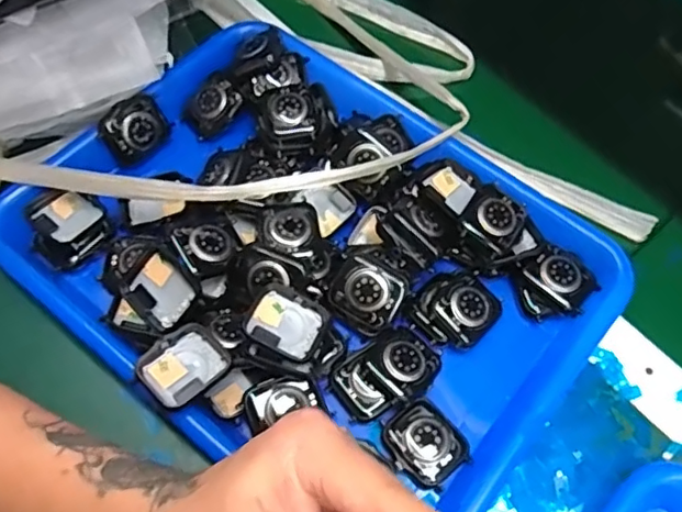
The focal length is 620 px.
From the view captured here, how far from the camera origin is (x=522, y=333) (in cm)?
37.8

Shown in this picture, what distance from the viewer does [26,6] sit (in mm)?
345

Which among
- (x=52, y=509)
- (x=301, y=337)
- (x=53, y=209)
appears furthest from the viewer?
(x=53, y=209)

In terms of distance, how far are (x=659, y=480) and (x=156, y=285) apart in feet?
0.953

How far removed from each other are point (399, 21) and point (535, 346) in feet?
0.952

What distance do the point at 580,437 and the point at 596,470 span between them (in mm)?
19

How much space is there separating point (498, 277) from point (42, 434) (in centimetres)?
26.7

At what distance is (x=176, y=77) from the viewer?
1.430ft

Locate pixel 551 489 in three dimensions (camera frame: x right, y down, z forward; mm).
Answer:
(116, 128, 331)

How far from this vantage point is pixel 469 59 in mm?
484

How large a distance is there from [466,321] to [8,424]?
240 mm

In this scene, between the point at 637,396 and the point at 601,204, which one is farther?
the point at 601,204

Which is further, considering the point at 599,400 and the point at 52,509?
the point at 599,400

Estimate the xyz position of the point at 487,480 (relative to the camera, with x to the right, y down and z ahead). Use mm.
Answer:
(77, 118, 316)

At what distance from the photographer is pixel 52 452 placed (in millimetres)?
267

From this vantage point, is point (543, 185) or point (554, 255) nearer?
point (554, 255)

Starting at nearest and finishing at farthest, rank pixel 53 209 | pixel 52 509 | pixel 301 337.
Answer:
pixel 52 509 → pixel 301 337 → pixel 53 209

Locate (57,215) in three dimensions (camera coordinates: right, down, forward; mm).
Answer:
(-175, -25, 388)

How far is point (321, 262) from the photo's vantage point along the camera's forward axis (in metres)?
0.374

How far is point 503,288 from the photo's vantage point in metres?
0.387

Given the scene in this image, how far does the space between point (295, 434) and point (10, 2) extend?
278 mm

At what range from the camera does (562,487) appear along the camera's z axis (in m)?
0.332

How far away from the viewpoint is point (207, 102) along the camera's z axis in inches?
16.85
